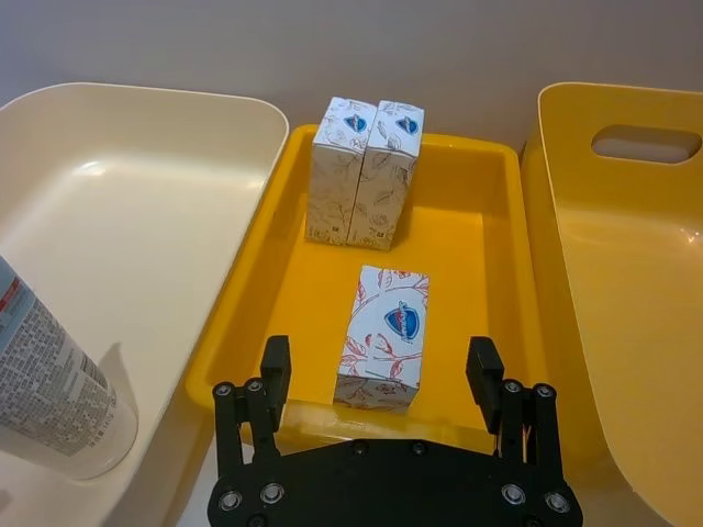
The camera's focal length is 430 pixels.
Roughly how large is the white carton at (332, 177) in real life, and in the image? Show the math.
Actual span ~ 10.9 cm
Edge pixels: (318, 239), (350, 100)
Apparent span = sqrt((350 - 318)**2 + (239 - 100)**2) = 143 px
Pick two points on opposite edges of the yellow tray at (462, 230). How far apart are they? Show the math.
Actual span ~ 17.7 cm
Edge pixels: (227, 281), (535, 304)
Apparent span = sqrt((535 - 227)**2 + (304 - 281)**2) = 309 px
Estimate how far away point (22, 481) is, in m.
0.250
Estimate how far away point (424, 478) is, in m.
0.114
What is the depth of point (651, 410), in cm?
28.7
